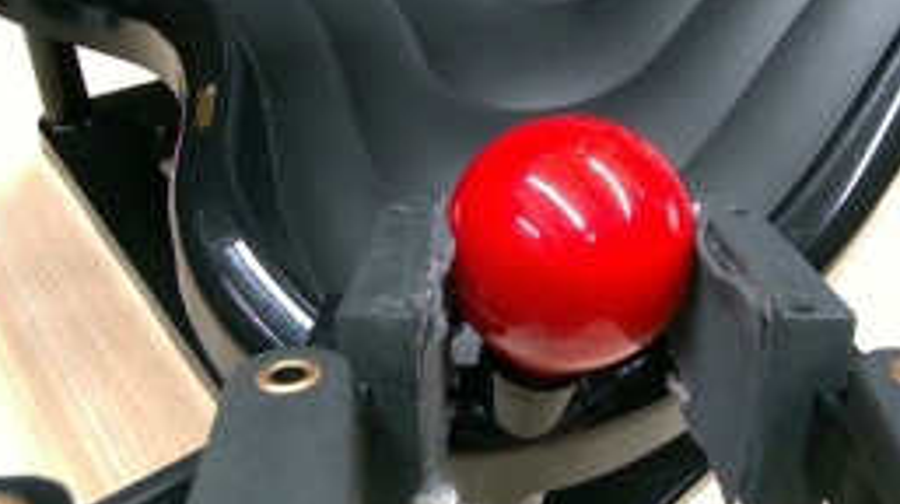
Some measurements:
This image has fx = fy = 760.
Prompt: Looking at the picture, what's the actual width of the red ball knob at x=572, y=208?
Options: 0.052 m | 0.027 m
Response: 0.027 m

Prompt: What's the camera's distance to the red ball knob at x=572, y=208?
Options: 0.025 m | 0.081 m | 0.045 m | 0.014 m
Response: 0.081 m

